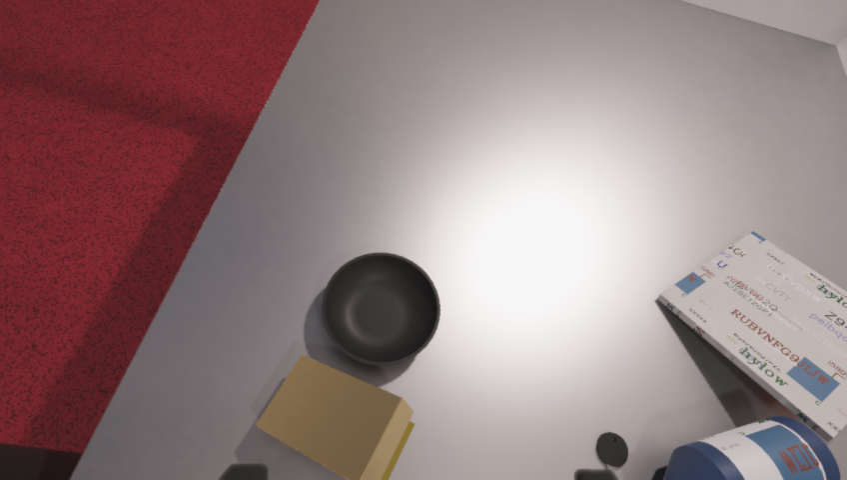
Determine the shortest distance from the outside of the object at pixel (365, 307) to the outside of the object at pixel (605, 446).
174 mm
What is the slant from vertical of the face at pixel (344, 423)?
62 degrees
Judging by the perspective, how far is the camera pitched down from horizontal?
61 degrees
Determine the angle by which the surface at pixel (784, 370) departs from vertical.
73 degrees
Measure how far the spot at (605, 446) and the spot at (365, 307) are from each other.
249 mm
